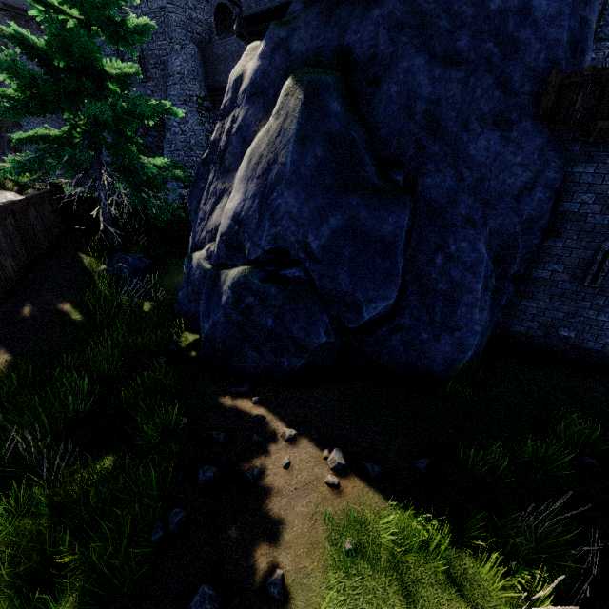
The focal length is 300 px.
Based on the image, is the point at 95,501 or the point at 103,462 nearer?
the point at 95,501

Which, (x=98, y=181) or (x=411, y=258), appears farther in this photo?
(x=98, y=181)

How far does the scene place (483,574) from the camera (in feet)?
11.4

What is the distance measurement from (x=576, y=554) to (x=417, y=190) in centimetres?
612

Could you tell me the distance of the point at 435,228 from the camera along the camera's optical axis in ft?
20.8

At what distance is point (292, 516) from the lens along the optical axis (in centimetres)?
400

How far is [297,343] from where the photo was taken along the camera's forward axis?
6.25 metres

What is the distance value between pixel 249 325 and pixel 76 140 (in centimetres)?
808

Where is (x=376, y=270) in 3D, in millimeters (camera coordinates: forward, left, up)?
(6102, -1440, 677)

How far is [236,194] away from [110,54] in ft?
85.4

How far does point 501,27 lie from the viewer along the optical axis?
5.87m

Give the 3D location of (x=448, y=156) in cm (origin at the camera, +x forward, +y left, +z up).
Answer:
(619, -293, 301)

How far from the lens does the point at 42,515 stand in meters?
3.88

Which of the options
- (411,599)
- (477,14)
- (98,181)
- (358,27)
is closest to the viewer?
(411,599)

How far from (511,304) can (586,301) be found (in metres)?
1.42

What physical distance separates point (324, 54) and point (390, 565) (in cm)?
945

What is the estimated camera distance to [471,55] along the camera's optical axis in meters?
5.98

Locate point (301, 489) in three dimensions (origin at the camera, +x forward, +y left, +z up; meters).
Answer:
(4.32, 0.05, -2.62)

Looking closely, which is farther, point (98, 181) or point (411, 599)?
point (98, 181)

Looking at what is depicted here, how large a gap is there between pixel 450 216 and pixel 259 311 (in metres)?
4.39

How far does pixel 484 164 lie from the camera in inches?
241

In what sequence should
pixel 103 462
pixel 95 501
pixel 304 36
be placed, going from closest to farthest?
1. pixel 95 501
2. pixel 103 462
3. pixel 304 36

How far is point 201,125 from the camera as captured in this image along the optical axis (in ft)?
72.3
